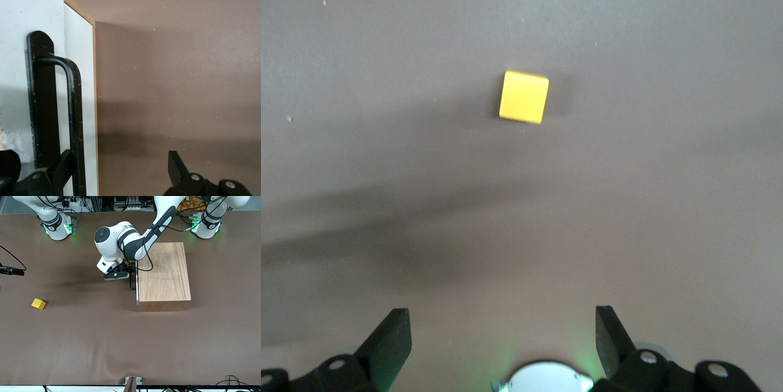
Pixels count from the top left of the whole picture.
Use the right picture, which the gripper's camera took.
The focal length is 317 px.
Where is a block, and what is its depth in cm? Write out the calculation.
Position in the image: (524, 96)
Endpoints: (518, 121), (528, 73)
Span in the image = √((528 - 518)² + (121 - 73)²) = 49 px
Real span ≈ 5.5 cm
Distance from the camera = focal length × real span / span in the image = 317 × 5.5 / 49 = 35.6 cm
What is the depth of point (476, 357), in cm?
60.4
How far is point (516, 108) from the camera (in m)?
0.37
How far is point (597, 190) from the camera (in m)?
0.46
